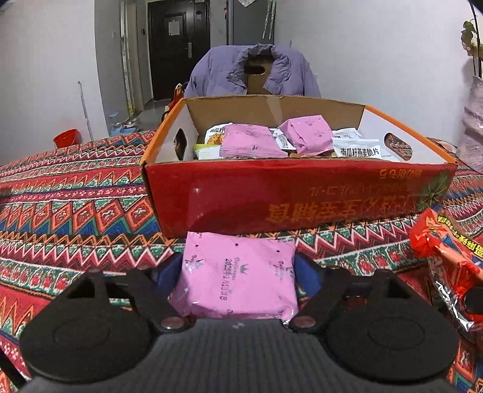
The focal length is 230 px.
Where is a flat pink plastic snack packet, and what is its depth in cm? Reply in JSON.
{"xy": [238, 278], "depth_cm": 12.7}
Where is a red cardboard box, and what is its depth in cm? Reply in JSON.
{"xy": [302, 193], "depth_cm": 16.4}
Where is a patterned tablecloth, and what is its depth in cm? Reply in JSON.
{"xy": [75, 206], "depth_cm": 21.5}
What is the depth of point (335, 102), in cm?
34.5
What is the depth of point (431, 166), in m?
0.162
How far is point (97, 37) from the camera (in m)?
1.570
